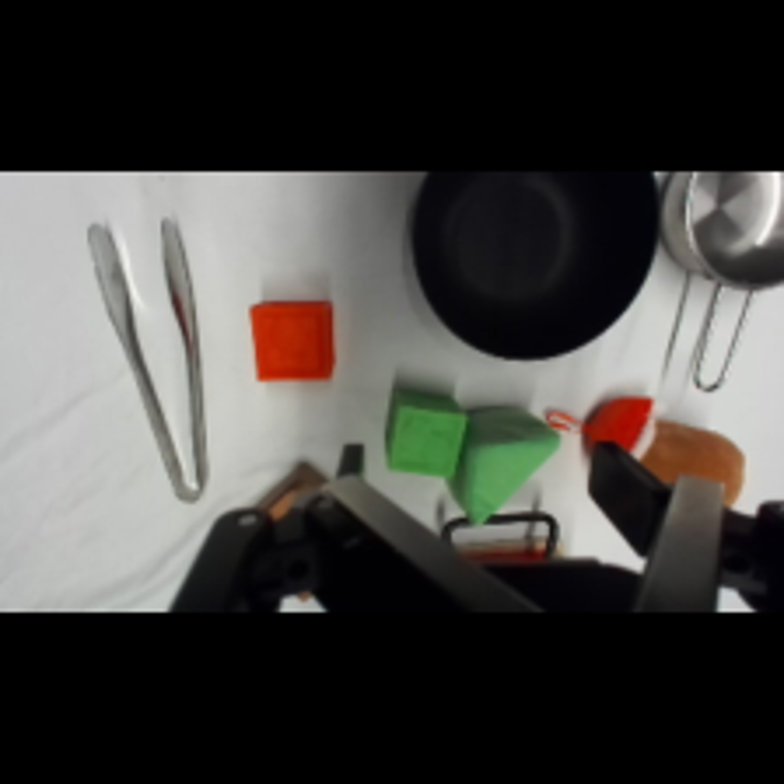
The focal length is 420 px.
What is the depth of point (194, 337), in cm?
35.5
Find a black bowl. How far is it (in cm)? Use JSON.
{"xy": [533, 260], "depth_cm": 36.0}
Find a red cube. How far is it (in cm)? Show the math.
Location: (292, 341)
Endpoints: (253, 341), (330, 341)
Apparent span = 330 - 253 = 77 px
Actual span ≈ 5.7 cm
Distance from the camera = focal length · actual span / apparent span = 420 · 5.7 / 77 = 31.1 cm
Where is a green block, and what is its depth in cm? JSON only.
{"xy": [470, 446], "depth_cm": 33.8}
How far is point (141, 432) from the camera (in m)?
0.375
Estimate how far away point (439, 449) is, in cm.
34.6
